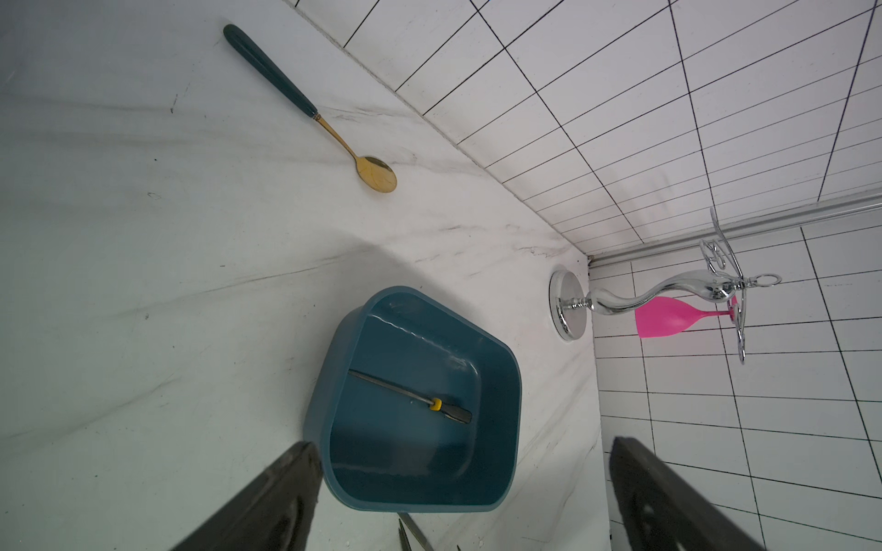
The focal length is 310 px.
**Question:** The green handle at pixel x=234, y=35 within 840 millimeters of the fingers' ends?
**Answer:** yes

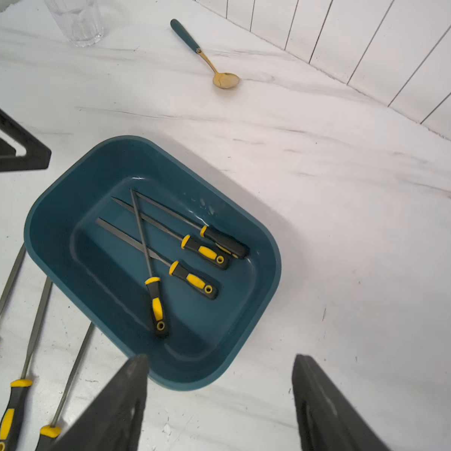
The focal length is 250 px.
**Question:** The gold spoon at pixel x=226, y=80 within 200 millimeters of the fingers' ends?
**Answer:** no

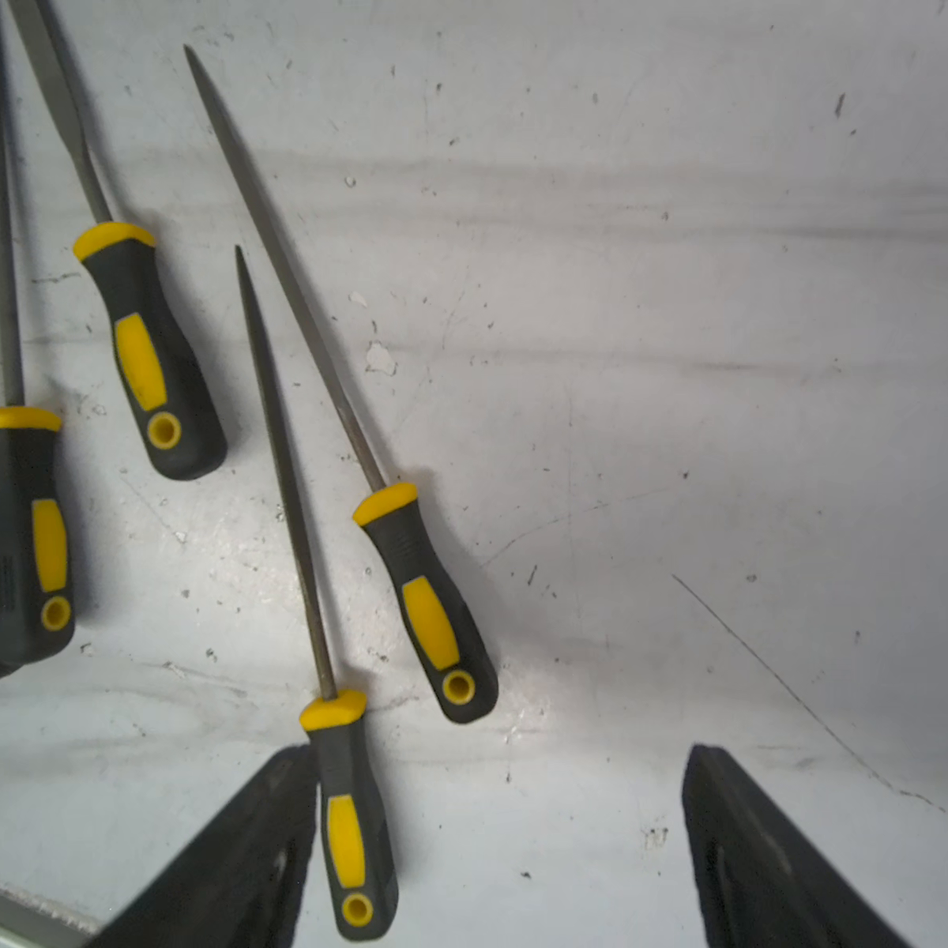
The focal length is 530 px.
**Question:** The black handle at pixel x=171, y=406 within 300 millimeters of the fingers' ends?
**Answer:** yes

